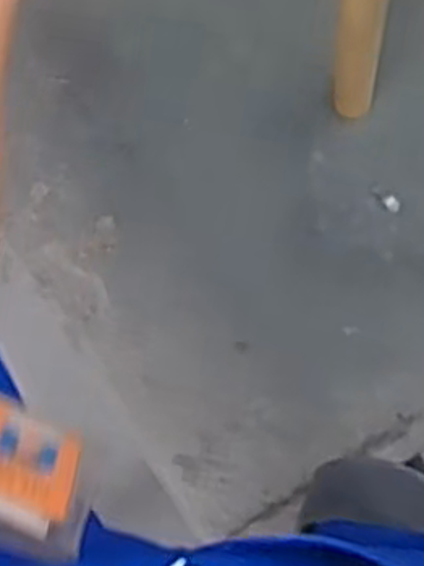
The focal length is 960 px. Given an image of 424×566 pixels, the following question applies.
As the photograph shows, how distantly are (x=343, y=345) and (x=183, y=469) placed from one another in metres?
0.22

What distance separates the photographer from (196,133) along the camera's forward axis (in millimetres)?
1023

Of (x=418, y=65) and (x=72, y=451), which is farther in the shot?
(x=418, y=65)

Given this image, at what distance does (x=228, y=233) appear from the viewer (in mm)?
1047

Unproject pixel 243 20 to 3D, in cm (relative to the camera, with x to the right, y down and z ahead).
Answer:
(3.3, -27.2, 97.5)

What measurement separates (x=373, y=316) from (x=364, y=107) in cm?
22.1

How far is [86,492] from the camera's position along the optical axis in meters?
1.06

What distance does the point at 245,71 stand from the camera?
99.6cm

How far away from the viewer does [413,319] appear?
102.9cm

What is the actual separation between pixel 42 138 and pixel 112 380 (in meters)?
0.28

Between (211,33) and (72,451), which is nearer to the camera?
(72,451)

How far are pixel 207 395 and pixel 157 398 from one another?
5.5 centimetres

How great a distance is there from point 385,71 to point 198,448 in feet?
1.47

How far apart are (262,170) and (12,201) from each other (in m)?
0.29

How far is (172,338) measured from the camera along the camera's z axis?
1063 millimetres

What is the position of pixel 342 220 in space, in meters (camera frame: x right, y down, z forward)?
(0.139, -0.067, 1.032)

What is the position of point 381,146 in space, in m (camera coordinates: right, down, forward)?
(0.178, -0.144, 1.008)

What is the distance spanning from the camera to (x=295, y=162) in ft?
3.37

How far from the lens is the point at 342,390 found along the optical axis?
1.04 meters

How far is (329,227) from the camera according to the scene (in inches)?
40.80
